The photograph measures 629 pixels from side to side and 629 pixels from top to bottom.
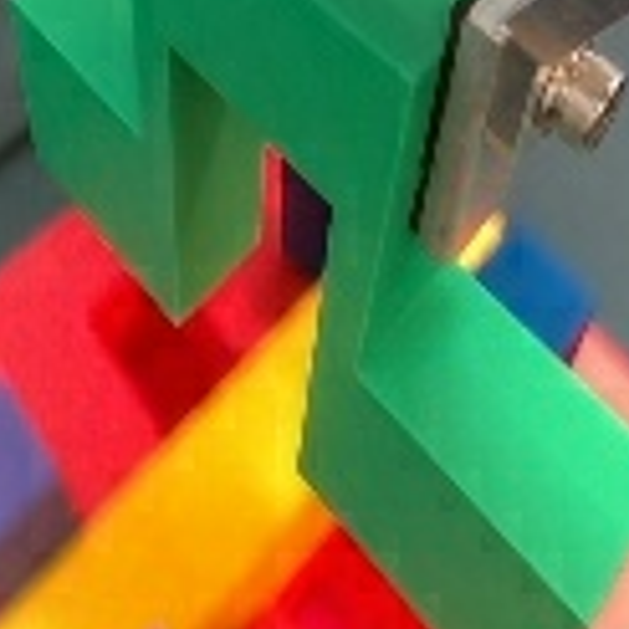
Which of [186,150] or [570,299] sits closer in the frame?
[186,150]

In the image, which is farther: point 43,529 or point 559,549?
point 43,529

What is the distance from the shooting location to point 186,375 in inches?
12.64

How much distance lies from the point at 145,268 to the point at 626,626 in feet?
0.53

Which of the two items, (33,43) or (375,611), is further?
(375,611)

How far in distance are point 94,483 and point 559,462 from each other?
6.25 inches

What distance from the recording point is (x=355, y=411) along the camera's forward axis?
0.529 ft

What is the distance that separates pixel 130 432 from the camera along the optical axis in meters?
0.27

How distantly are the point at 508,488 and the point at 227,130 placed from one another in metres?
0.08

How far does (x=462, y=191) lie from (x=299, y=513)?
12.4 cm

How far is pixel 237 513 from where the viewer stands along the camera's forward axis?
8.95 inches

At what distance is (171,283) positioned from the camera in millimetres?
198

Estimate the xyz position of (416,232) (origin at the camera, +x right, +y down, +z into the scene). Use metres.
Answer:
(0.018, -0.011, 0.140)

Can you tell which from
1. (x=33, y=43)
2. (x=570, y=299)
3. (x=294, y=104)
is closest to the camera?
(x=294, y=104)

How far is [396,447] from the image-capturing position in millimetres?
156

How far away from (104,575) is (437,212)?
5.27 inches

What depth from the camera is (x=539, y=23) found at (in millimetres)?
103

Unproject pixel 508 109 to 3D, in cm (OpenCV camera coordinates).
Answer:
(2.6, -2.1, 11.0)

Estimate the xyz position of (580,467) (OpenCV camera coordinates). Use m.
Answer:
(0.049, 0.021, 0.153)

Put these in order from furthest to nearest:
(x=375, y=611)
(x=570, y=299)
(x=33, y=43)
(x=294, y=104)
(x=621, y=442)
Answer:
(x=375, y=611) → (x=570, y=299) → (x=33, y=43) → (x=621, y=442) → (x=294, y=104)

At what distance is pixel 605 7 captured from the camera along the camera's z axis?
98 millimetres

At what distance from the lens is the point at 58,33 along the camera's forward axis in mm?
188

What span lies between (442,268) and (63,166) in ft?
0.35
